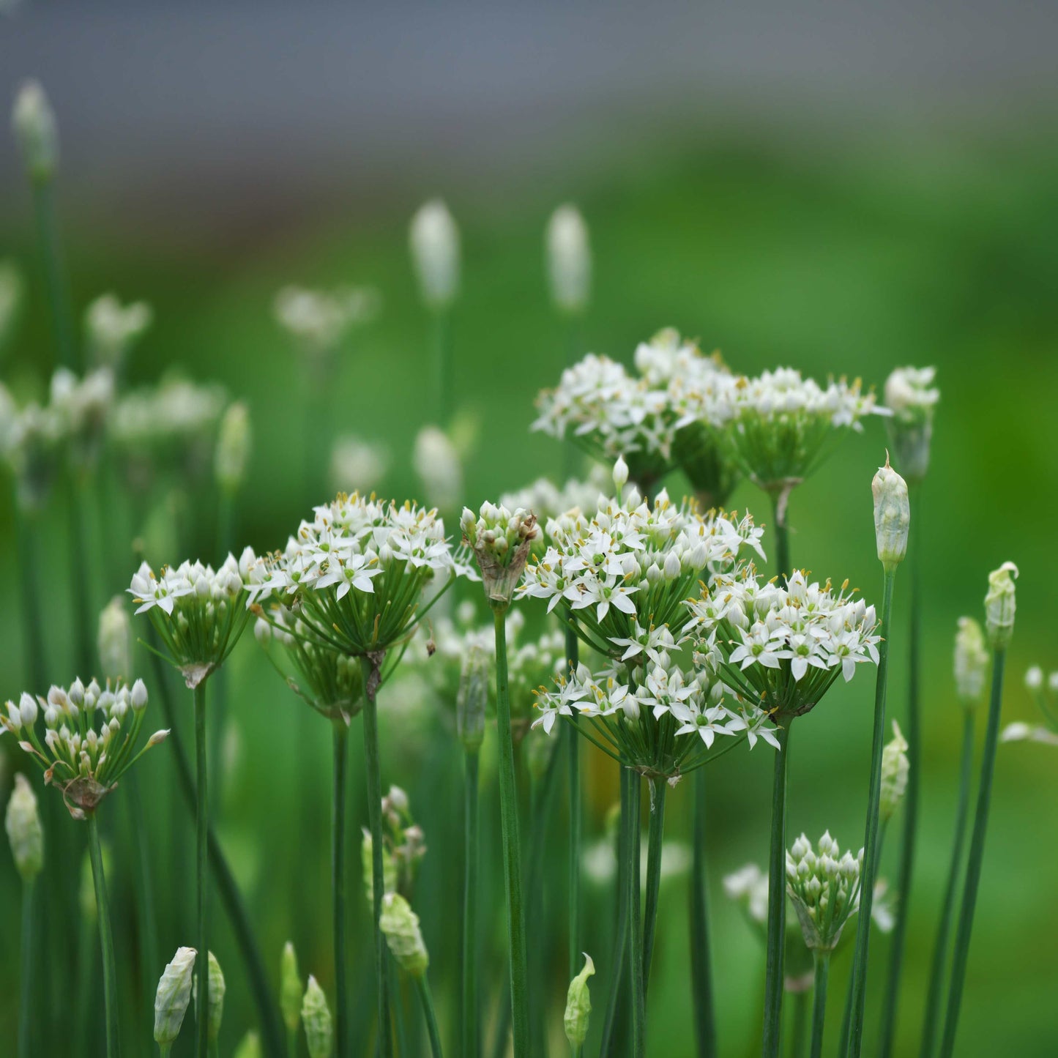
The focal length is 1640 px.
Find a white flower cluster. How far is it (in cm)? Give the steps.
Pixel: (783, 638)
Edge pixels: (696, 621), (876, 651)
Size in the image = √((876 − 696)² + (651 − 621)²) = 182 px
Physical size ≈ 3.6 cm
Depth = focal length × physical size / size in the image = 1640 × 3.6 / 182 = 32.4 cm
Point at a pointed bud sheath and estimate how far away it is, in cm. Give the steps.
Pixel: (891, 516)
Edge pixels: (887, 459), (891, 572)
Size in the image = √((891 − 887)² + (572 − 459)²) = 113 px
Physical size ≈ 2.2 cm
Depth = focal length × physical size / size in the image = 1640 × 2.2 / 113 = 31.9 cm
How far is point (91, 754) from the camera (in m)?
0.33
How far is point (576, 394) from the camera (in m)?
0.41
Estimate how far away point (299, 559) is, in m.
0.33
